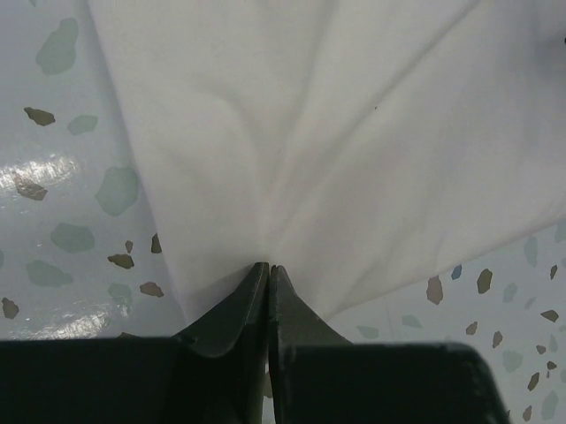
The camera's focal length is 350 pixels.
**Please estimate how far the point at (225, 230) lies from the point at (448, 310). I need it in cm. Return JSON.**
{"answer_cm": 15}

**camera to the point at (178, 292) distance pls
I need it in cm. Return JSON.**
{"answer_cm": 15}

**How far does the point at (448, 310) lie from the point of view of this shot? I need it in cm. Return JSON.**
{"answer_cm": 21}

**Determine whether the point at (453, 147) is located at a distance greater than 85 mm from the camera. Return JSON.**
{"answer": true}

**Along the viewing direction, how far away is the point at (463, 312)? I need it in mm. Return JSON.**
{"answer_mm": 213}

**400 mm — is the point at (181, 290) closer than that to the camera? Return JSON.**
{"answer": true}

